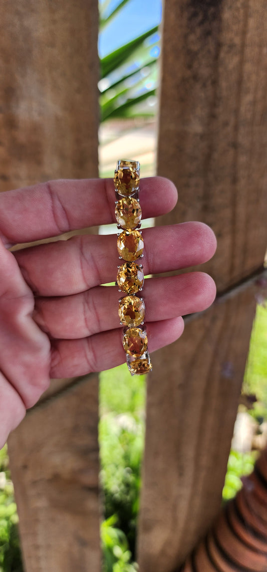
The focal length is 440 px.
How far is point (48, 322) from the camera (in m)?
0.179
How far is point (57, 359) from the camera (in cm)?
18.5
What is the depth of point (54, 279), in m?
0.169
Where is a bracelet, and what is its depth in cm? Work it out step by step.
Position in the image: (130, 266)
Edges: (125, 160), (136, 374)
Span in pixels = sqrt((136 - 125)**2 + (374 - 160)**2) = 214 px
Actual span ~ 7.8 cm
Depth = focal length * actual span / span in pixels = 440 * 7.8 / 214 = 16.0 cm
